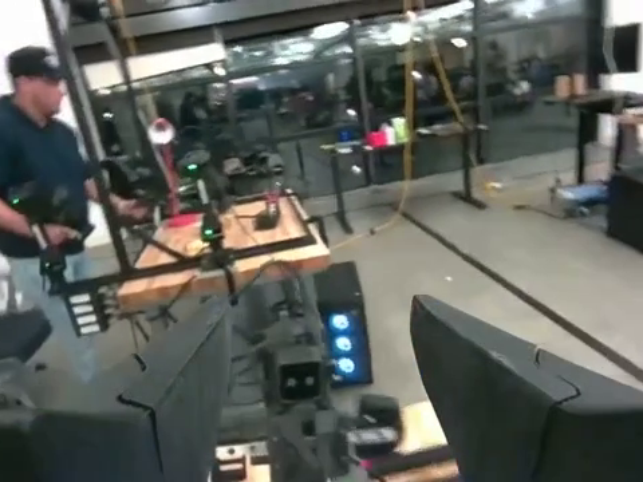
> Tell me how far into the scene the spot at pixel (456, 221) sits, measured from the camera. (Unit: m)
4.28 m
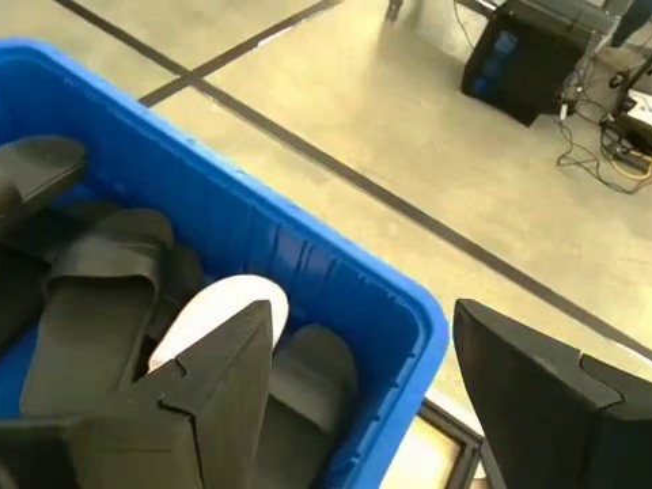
> Tell me how far into the scene the spot at pixel (427, 321) sits, measured from the camera. (Unit: m)
0.39 m
